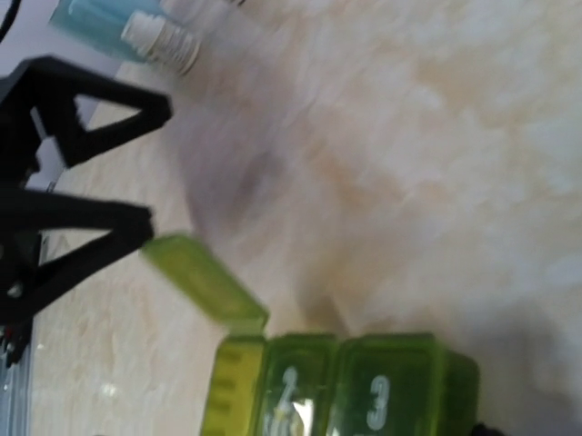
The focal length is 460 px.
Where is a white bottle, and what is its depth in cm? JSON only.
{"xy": [165, 43], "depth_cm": 33.5}
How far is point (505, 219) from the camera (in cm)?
11.5
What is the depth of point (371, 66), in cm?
18.0
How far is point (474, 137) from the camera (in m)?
0.13
